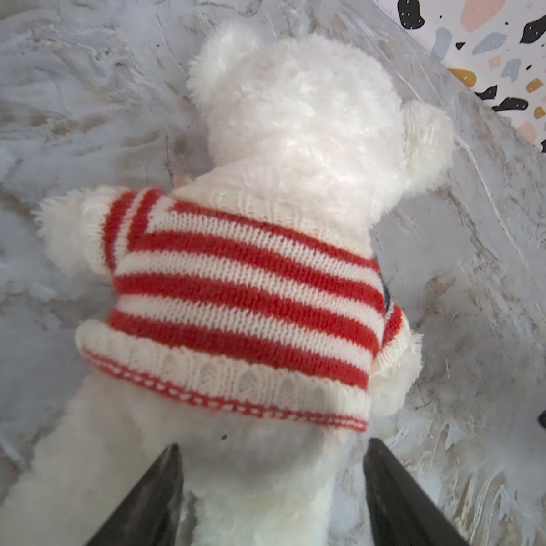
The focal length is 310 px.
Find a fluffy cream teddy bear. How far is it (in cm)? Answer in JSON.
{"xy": [253, 346], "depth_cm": 10.4}
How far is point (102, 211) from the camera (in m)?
0.12
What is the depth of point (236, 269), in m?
0.11
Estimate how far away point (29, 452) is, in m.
0.14
